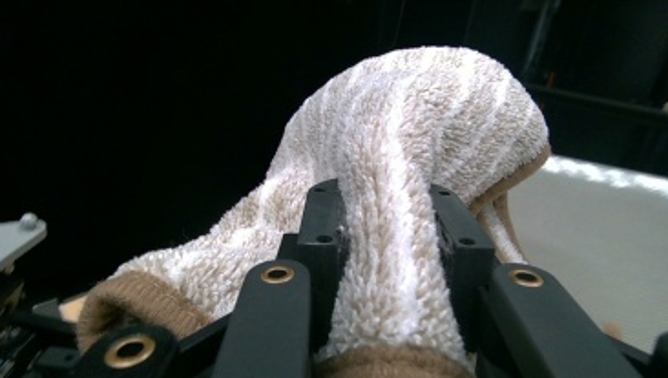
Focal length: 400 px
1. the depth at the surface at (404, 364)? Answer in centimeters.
About 6.8 centimeters.
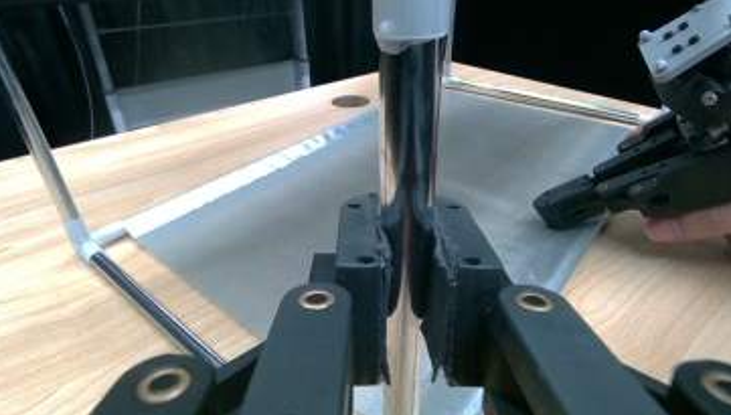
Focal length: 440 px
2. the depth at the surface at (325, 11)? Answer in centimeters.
About 213.2 centimeters.
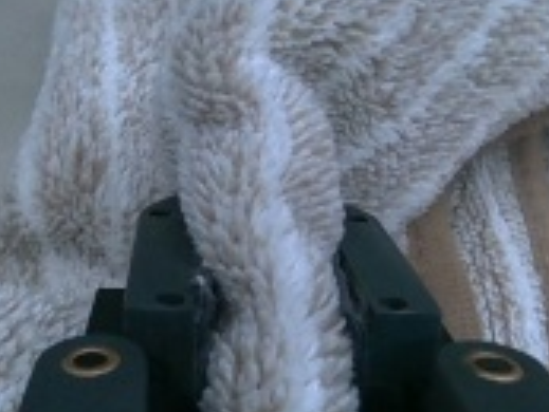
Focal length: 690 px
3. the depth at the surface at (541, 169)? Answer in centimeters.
About 11.4 centimeters.
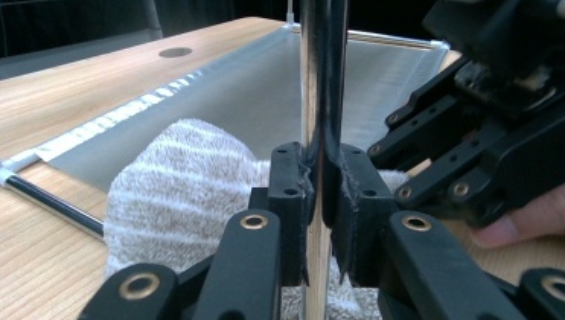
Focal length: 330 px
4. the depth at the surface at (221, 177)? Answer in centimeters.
About 14.4 centimeters.
